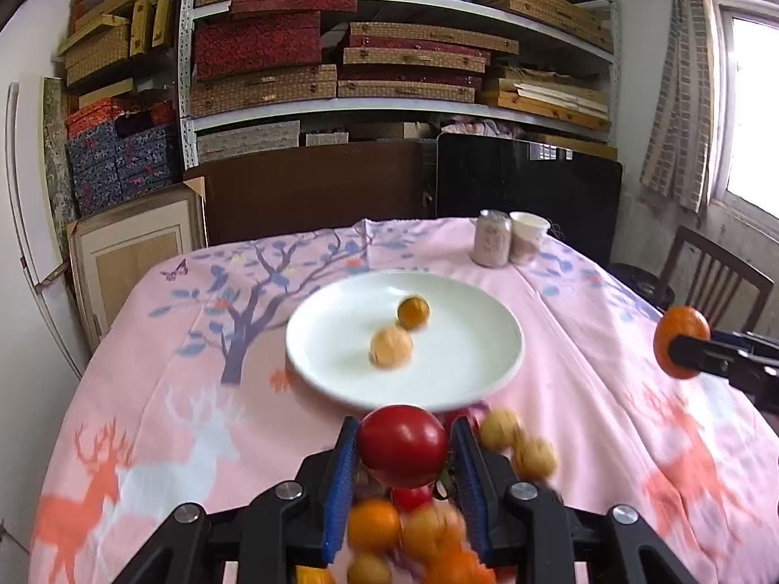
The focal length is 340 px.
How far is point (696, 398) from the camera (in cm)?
31.4
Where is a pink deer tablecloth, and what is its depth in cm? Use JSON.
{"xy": [148, 421], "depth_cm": 26.8}
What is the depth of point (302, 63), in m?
0.804
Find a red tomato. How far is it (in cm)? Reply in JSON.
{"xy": [403, 444], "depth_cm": 10.2}
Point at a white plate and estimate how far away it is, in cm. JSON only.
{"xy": [466, 360], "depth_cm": 36.7}
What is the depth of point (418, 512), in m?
0.202
